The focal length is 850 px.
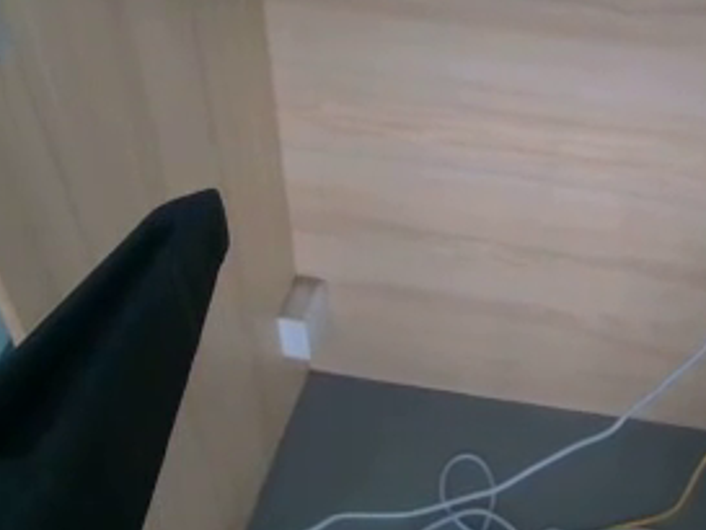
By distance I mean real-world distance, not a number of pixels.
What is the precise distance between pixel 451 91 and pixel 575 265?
31.1cm

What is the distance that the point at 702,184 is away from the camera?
1006mm

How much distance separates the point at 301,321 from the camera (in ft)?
4.007

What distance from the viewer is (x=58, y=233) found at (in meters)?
0.578

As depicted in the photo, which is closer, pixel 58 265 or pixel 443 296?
pixel 58 265

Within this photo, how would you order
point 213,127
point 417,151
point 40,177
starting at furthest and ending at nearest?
point 417,151
point 213,127
point 40,177

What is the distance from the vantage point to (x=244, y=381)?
1.155 metres

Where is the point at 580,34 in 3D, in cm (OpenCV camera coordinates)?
(25.2, -25.4, 91.6)

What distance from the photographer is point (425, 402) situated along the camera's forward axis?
137.8cm

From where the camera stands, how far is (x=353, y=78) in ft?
3.382

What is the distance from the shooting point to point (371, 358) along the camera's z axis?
54.71 inches

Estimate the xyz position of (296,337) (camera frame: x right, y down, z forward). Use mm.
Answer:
(-73, 103, 1236)

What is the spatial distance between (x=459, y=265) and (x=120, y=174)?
61.6 cm

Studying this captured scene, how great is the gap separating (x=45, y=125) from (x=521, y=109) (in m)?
0.606

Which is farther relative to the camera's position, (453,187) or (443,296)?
(443,296)

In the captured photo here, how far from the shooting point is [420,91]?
3.348 ft

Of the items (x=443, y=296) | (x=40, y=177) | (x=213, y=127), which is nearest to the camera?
(x=40, y=177)

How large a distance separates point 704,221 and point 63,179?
2.559ft

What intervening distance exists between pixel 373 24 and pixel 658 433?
77.4cm

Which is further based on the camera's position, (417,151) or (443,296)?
(443,296)

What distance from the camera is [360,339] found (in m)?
1.365

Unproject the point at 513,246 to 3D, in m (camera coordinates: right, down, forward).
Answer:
(0.222, -0.023, 1.151)

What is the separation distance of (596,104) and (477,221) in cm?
24.2
